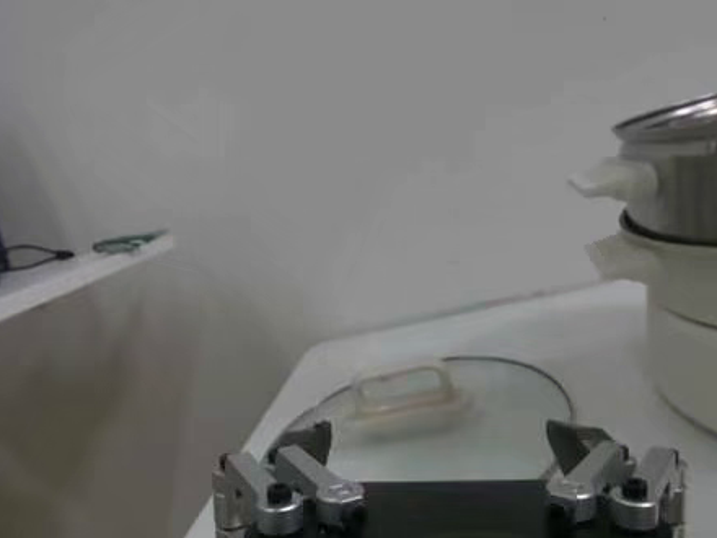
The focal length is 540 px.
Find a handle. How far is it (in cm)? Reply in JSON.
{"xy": [377, 405], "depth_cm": 47.0}
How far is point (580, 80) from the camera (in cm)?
65.9
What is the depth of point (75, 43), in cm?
70.0
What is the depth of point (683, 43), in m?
0.63
